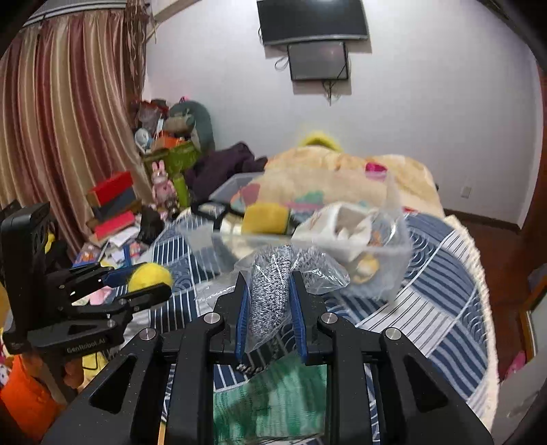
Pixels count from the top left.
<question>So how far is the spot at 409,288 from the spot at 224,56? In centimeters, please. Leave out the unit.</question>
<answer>186.5</answer>
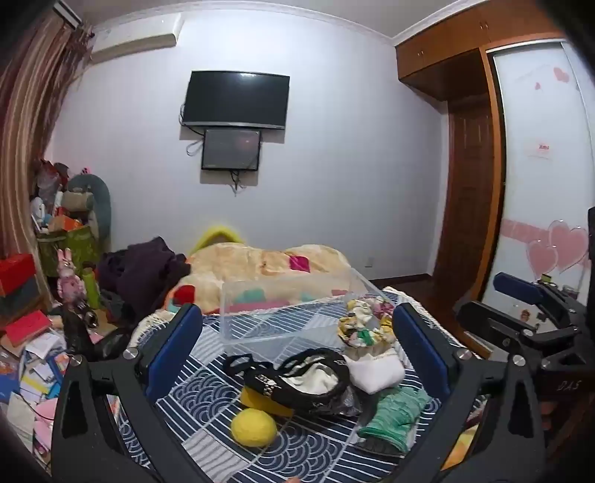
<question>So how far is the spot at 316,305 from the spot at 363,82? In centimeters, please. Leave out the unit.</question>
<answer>198.5</answer>
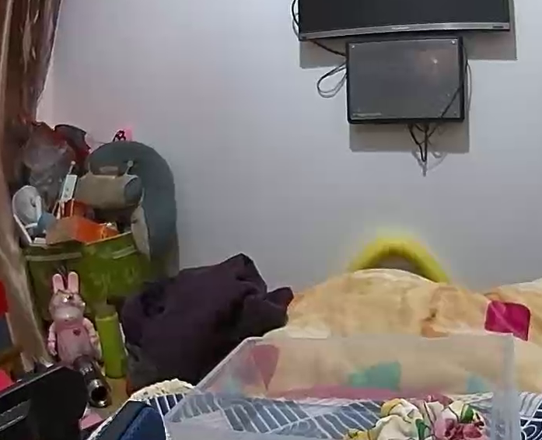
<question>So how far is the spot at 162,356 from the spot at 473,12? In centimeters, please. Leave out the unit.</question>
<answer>137.4</answer>
